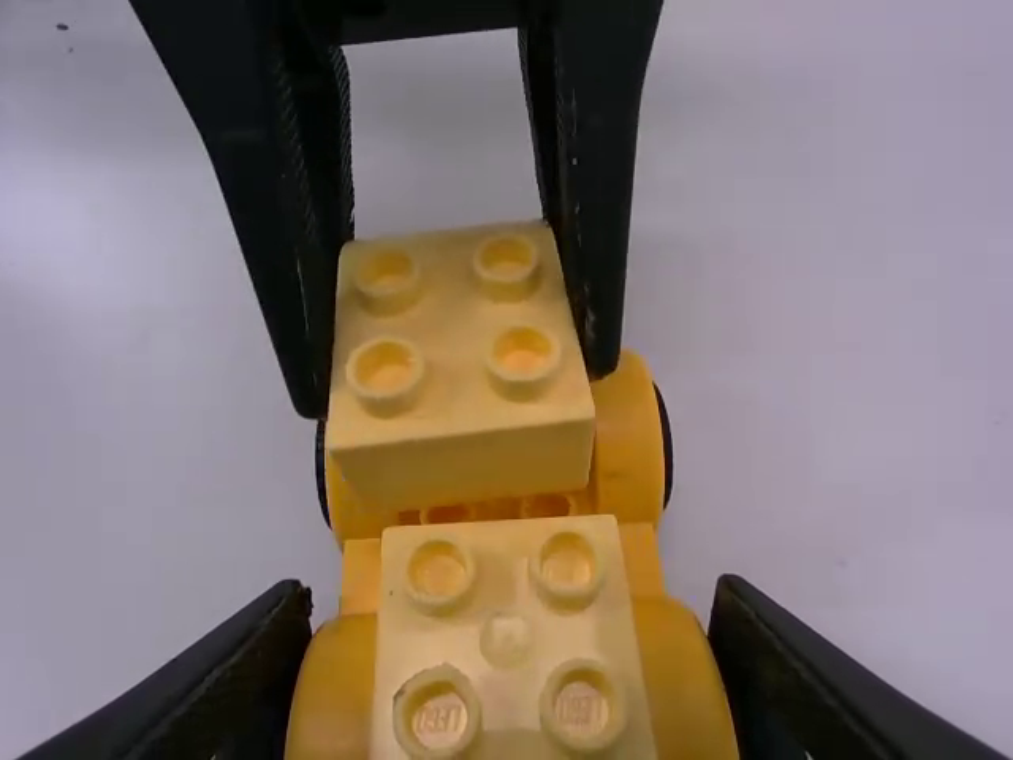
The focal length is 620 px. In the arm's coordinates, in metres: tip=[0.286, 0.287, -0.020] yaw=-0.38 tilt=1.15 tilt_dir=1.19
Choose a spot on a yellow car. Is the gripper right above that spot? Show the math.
Yellow car: at (341, 683)
Going straight down, the gripper lands at: (512, 614)
Offset right in the image ≈ -0.020 m
Offset up in the image ≈ -0.014 m
Image right, in the arm's axes = (cos(yaw), sin(yaw)) = (cos(-0.38), sin(-0.38)) = (0.929, -0.371)
Image up, in the arm's axes = (-sin(yaw), cos(yaw)) = (0.371, 0.929)
Move = offset right × image right + offset up × image up = -0.020 × (0.929, -0.371) + (-0.014) × (0.371, 0.929) = (-0.024, -0.006) m
Goal = tip + move = (0.286, 0.287) + (-0.024, -0.006) = (0.262, 0.281) m
Distance to move = √((-0.024)² + (-0.006)²) = 0.025 m
Lined up (within 0.02 m)? 0.025 ≥ 0.02, so no
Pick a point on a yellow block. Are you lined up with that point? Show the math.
Yellow block: at (461, 339)
Going straight down, the gripper lands at: (512, 614)
Offset right in the image ≈ -0.007 m
Offset up in the image ≈ 0.028 m
Image right, in the arm's axes = (cos(yaw), sin(yaw)) = (cos(-0.38), sin(-0.38)) = (0.929, -0.371)
Image up, in the arm's axes = (-sin(yaw), cos(yaw)) = (0.371, 0.929)
Move = offset right × image right + offset up × image up = -0.007 × (0.929, -0.371) + 0.028 × (0.371, 0.929) = (0.004, 0.029) m
Goal = tip + move = (0.286, 0.287) + (0.004, 0.029) = (0.290, 0.316) m
Distance to move = √(0.004² + 0.029²) = 0.029 m
Lined up (within 0.02 m)? 0.029 ≥ 0.02, so no
